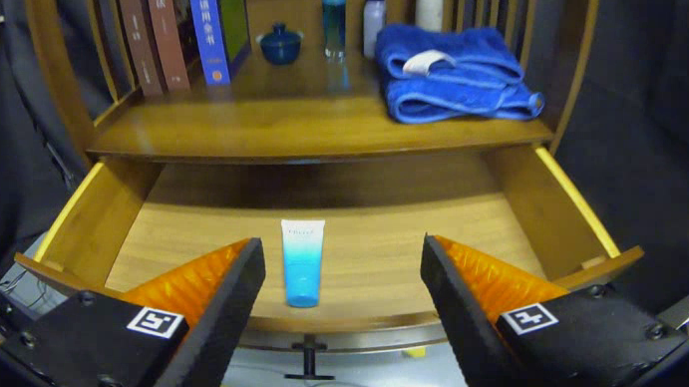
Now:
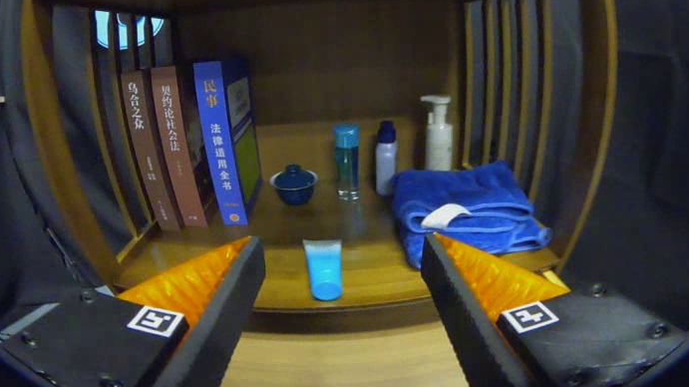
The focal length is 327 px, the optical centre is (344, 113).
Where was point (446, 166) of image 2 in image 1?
[435, 28]
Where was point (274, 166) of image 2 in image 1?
[262, 28]
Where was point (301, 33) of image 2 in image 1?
out of view
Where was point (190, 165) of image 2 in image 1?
[175, 22]
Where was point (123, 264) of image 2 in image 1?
[99, 129]
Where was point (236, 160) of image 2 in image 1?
[221, 13]
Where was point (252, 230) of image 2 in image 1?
[234, 88]
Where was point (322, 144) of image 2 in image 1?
[311, 7]
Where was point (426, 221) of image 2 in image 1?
[407, 65]
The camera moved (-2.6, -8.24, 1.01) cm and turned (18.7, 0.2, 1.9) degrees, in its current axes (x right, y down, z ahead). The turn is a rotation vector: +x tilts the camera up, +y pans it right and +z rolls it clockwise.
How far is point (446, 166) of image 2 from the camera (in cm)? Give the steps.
In image 1: (435, 28)
Lens distortion: too large to triangulate
Estimated depth ≈ 51.2 cm
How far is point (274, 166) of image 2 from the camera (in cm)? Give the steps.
In image 1: (262, 28)
Lens distortion: too large to triangulate
Estimated depth ≈ 58.5 cm
